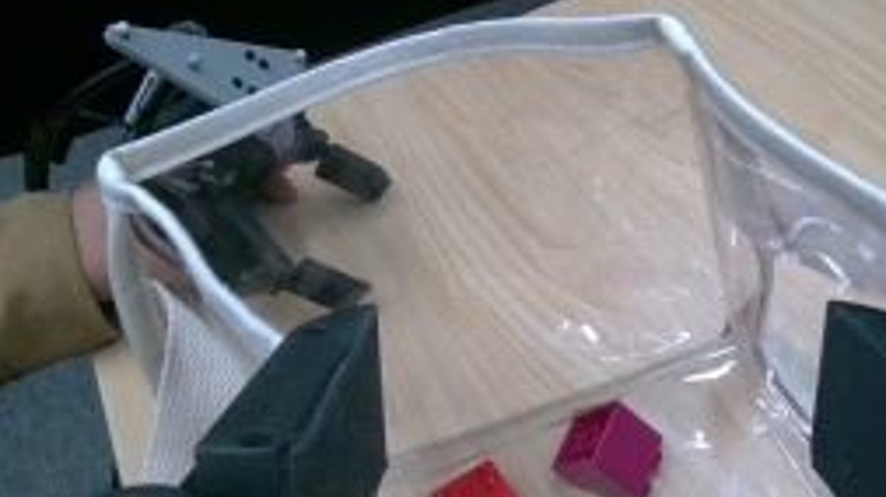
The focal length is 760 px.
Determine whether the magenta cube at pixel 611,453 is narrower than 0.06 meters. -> Yes.
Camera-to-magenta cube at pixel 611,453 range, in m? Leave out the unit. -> 0.317
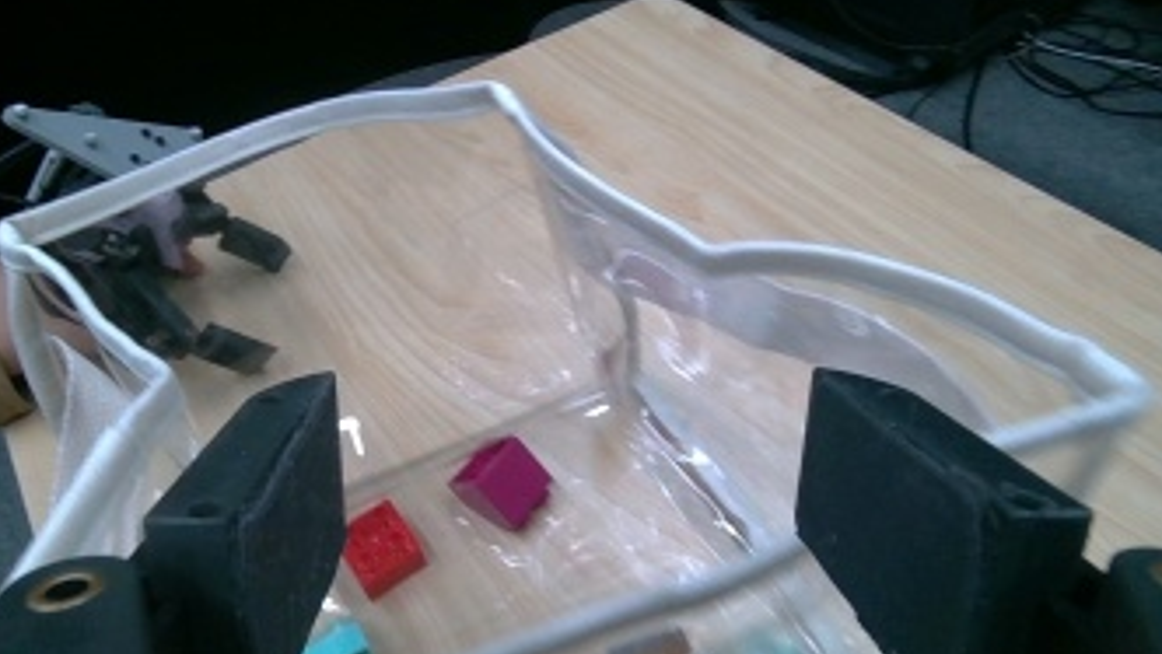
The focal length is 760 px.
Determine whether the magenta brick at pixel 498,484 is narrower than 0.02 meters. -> No.
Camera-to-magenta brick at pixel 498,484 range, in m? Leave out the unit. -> 0.345
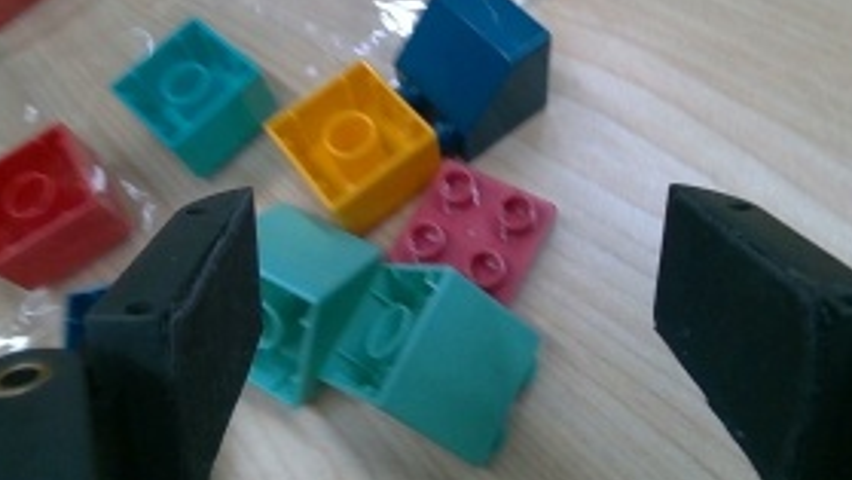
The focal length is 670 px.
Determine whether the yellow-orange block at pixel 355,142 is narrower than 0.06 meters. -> Yes.
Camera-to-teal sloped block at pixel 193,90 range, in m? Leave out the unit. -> 0.187
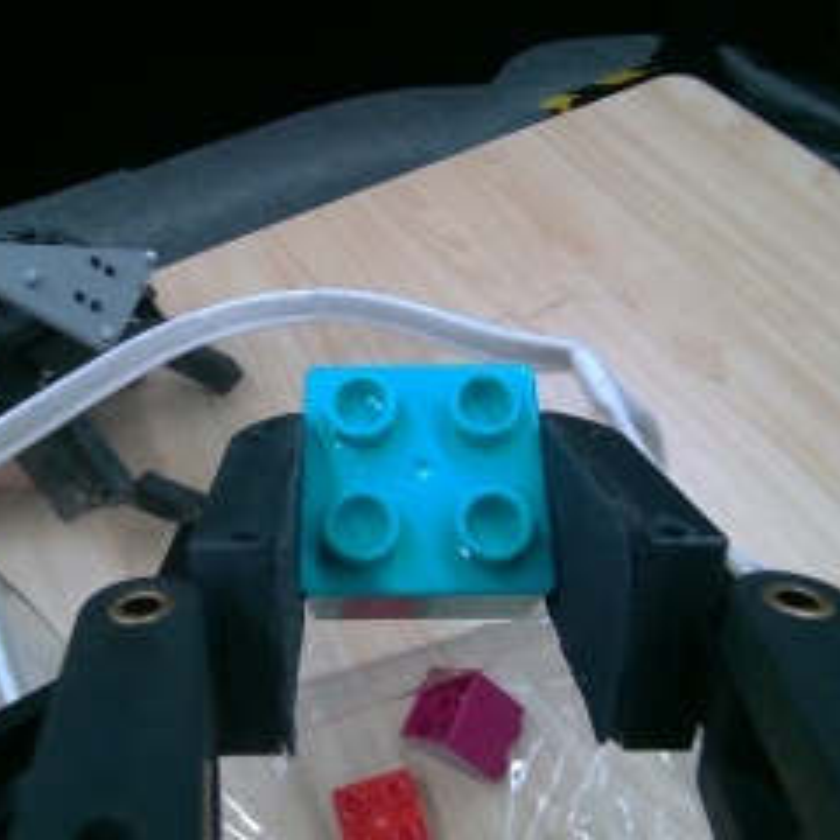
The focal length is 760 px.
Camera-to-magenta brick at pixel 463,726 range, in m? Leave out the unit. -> 0.287
